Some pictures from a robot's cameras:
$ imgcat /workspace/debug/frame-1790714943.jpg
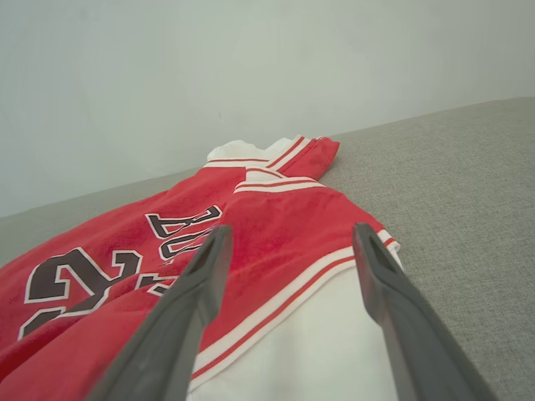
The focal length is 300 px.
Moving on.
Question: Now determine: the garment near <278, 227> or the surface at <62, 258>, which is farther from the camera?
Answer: The surface at <62, 258>

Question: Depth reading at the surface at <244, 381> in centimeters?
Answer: 15.1 centimeters

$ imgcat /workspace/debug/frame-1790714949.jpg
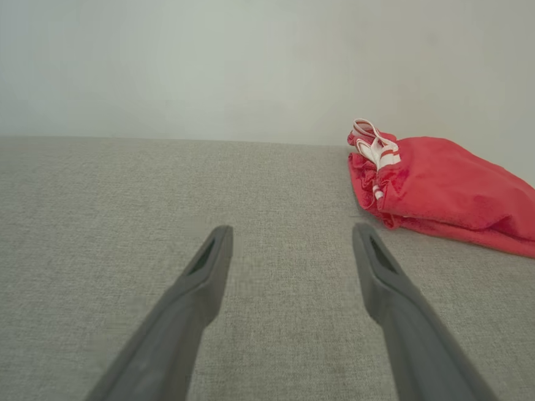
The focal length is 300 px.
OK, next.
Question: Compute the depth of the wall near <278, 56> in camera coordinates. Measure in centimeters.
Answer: 47.8 centimeters

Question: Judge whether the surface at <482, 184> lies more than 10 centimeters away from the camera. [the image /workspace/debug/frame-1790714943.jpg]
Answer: Yes

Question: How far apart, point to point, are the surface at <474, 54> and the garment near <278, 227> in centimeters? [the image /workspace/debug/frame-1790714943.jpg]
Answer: 51.6 centimeters

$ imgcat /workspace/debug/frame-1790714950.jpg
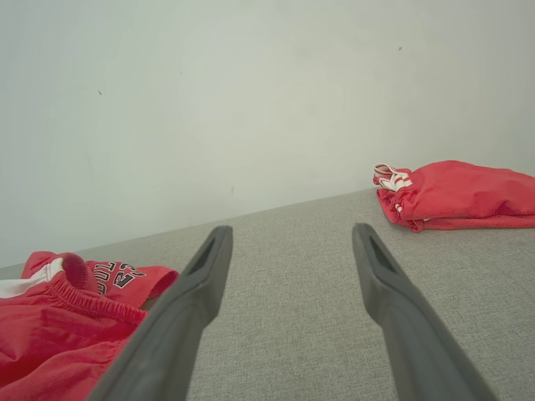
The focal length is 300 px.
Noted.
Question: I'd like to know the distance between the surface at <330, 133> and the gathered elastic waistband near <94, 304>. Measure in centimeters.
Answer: 49.5 centimeters

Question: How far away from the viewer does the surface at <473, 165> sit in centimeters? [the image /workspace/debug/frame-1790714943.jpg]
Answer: 24.7 centimeters

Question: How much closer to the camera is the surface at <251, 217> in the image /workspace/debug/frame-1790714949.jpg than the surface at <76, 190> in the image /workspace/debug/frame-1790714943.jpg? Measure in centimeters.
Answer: 46.1 centimeters

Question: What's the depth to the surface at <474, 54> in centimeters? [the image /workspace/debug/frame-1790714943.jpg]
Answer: 48.7 centimeters

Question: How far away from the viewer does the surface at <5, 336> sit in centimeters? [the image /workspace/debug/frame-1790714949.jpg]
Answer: 16.3 centimeters

